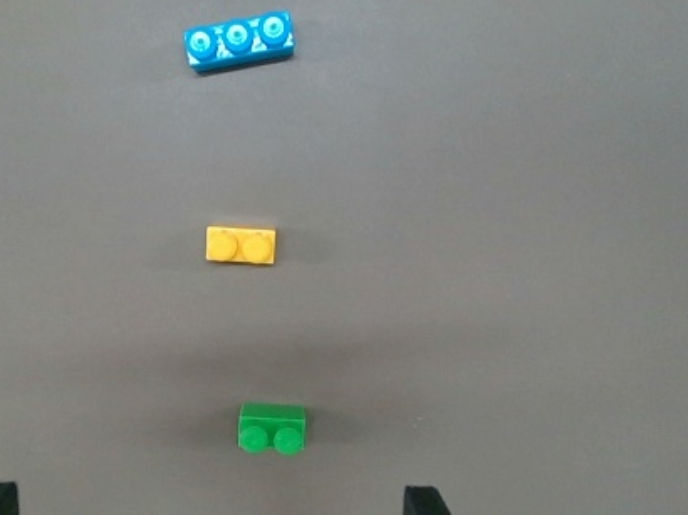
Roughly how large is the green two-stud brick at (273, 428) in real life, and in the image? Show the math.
True span ~ 6.4 cm
Edges: (238, 426), (305, 430)
Apparent span = sqrt((305 - 238)**2 + (430 - 426)**2) = 67 px
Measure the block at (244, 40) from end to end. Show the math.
True span ~ 9.4 cm
Edges: (187, 52), (293, 31)
Apparent span = sqrt((293 - 187)**2 + (52 - 31)**2) = 108 px
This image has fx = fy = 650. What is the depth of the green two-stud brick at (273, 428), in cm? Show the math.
Depth = focal length * true span / apparent span = 650 * 6.4 / 67 = 62.1 cm
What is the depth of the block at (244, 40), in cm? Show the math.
Depth = focal length * true span / apparent span = 650 * 9.4 / 108 = 56.6 cm
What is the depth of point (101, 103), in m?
0.62
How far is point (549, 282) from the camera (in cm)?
62.6
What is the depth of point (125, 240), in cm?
63.6
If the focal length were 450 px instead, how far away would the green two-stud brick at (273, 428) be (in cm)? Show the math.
Depth = focal length * true span / apparent span = 450 * 6.4 / 67 = 43.0 cm
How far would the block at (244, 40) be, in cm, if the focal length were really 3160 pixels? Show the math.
Depth = focal length * true span / apparent span = 3160 * 9.4 / 108 = 275.0 cm
